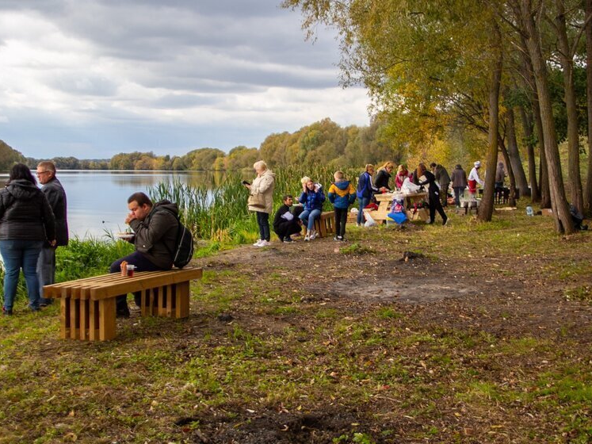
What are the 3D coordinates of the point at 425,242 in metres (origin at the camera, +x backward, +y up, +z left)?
(-14.56, -0.40, -2.56)

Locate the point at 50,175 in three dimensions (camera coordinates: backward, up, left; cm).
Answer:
(-858, 55, 290)

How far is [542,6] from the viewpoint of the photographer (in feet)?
53.9

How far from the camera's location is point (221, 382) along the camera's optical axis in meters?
5.30

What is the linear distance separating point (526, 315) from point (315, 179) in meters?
17.3

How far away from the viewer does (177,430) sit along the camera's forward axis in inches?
173

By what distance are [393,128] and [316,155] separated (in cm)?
4764

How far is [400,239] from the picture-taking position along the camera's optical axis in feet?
49.7

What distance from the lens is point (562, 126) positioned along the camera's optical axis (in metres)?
23.3

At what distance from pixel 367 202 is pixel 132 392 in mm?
14360

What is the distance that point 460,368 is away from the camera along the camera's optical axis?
571 centimetres

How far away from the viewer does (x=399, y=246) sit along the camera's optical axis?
13769mm

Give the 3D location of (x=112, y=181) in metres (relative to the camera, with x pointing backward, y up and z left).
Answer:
(-78.05, 4.28, 19.67)

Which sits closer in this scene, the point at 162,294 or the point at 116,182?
the point at 162,294

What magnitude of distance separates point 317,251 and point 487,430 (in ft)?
29.6

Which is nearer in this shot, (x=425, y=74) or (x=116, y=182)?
(x=425, y=74)

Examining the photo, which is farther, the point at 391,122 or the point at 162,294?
the point at 391,122

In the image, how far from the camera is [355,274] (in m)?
10.7

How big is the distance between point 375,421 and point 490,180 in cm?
1458

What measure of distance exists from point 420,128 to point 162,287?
22235 mm

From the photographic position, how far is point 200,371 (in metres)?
5.55

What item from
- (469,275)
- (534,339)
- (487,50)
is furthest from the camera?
(487,50)

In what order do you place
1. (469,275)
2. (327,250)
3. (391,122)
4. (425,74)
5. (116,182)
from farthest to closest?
(116,182) > (391,122) > (425,74) > (327,250) > (469,275)
